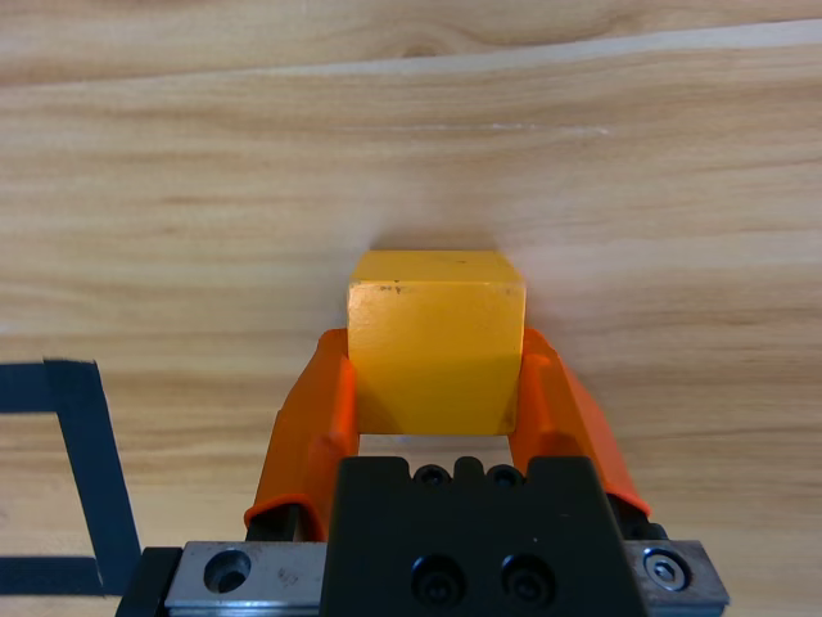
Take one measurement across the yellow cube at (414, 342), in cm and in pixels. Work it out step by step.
Real span ≈ 4.2 cm
Edge pixels: (348, 342), (522, 342)
Span in the image = 522 - 348 = 174 px
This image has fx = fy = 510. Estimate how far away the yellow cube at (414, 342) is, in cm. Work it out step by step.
Depth = focal length × real span / span in the image = 510 × 4.2 / 174 = 12.3 cm
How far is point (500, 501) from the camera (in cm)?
7.5
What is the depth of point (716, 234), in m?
0.144
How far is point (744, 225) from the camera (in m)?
0.143
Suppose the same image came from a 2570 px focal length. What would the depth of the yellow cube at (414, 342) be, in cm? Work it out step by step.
Depth = focal length × real span / span in the image = 2570 × 4.2 / 174 = 62.0 cm
